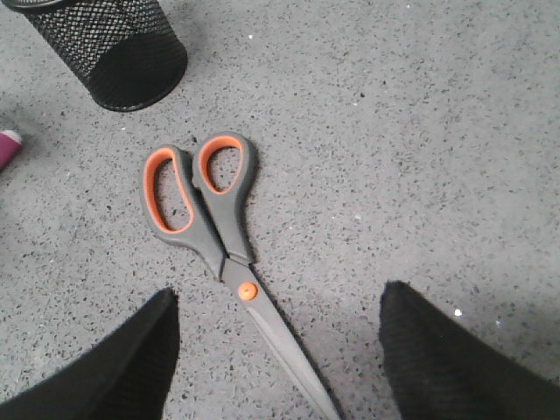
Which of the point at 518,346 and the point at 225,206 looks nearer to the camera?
the point at 518,346

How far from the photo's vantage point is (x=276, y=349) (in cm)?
21.4

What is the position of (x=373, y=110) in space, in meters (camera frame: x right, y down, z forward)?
(0.058, -0.058, 0.277)

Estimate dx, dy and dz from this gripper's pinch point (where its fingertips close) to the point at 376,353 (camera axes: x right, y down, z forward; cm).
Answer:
(4.4, 4.1, 8.9)

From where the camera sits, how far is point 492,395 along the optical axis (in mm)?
65

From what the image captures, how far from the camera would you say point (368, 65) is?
297mm

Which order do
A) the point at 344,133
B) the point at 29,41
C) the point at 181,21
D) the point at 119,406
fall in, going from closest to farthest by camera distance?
the point at 119,406
the point at 344,133
the point at 181,21
the point at 29,41

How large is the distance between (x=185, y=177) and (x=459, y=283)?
0.555 ft

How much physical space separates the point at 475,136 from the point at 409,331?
0.190 meters

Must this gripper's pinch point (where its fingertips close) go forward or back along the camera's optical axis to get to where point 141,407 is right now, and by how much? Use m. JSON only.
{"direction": "back", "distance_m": 0.034}

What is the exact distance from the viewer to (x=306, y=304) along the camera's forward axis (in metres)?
0.225

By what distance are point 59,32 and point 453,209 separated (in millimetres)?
256

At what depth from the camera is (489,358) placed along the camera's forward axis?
7.7cm

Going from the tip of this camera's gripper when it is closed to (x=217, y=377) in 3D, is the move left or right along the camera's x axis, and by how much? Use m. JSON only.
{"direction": "left", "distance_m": 0.034}

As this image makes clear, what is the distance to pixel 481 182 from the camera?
237mm

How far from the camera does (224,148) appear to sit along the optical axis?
289 mm

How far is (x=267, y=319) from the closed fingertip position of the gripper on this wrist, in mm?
107

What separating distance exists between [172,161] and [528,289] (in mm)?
222

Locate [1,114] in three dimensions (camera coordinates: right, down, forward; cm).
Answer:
(-23.4, -7.2, 35.9)

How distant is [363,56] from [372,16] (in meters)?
0.042

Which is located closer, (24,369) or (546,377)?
(546,377)

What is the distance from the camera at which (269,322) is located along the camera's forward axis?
0.721 feet

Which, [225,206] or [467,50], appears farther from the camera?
[467,50]

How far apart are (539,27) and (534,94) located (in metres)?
0.060

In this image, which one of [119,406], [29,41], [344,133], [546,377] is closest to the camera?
[119,406]

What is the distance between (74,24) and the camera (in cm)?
26.2

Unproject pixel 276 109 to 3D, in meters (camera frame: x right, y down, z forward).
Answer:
(-0.005, -0.063, 0.296)
